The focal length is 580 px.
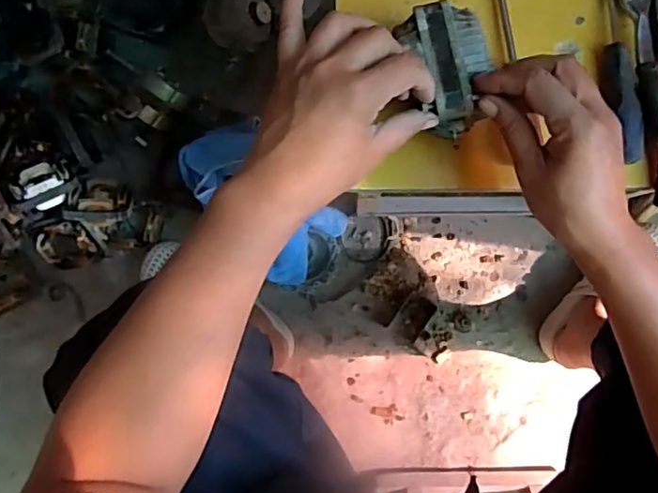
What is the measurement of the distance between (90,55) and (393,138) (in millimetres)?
670

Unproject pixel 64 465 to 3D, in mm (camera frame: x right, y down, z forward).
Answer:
(-140, 118, 347)

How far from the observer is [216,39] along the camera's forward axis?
0.85m

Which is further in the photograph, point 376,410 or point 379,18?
point 376,410

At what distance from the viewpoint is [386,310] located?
884mm

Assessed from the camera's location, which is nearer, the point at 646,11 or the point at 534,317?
the point at 646,11

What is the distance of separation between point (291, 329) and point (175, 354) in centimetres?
54.0

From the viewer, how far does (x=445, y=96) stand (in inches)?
14.89

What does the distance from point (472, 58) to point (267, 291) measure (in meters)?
0.56

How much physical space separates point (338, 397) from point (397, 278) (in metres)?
0.20

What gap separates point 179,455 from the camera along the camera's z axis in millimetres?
372

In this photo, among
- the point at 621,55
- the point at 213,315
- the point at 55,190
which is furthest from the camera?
the point at 55,190

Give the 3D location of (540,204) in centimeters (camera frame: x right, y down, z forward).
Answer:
(14.0, -2.7, 36.3)

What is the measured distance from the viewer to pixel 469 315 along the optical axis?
2.868ft

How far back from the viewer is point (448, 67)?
0.38 metres

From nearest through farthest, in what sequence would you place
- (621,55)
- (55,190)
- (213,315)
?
(213,315) < (621,55) < (55,190)

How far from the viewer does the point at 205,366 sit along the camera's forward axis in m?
0.36

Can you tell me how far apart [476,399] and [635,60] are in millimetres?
578

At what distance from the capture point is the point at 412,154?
459 millimetres

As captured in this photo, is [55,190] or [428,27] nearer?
[428,27]

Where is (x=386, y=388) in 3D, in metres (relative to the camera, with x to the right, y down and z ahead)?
(0.091, 0.210, 0.875)

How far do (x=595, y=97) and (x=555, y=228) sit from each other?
8.7 centimetres

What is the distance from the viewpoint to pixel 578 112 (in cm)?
32.8
